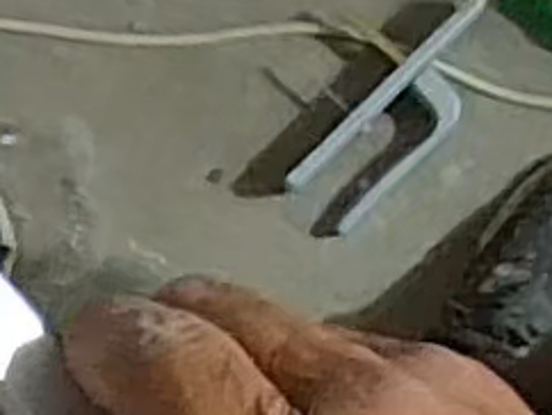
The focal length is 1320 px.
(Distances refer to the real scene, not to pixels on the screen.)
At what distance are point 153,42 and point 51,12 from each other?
79 millimetres

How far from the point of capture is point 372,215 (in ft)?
2.89

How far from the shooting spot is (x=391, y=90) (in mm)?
862

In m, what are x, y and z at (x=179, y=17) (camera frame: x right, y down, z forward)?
(-0.068, -0.133, 0.936)

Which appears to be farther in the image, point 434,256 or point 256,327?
point 434,256

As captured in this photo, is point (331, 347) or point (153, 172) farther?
point (153, 172)

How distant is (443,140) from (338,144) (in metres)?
0.07

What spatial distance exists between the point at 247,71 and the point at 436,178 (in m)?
0.15

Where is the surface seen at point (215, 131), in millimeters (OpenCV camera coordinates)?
(-42, -52, 911)

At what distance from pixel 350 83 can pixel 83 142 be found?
0.19 metres

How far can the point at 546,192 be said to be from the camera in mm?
856

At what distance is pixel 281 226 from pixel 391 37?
14.4cm

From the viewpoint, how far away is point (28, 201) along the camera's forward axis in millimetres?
903

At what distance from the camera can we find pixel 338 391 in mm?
234

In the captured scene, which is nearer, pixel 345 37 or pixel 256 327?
pixel 256 327

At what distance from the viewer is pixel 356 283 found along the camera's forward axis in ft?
2.91

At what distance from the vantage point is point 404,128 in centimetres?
87.0

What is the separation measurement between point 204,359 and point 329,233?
64.6cm

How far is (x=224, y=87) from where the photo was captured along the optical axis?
0.91 meters

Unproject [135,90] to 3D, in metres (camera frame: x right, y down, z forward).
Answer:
(-0.097, -0.081, 0.922)

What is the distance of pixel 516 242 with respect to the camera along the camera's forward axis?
854mm
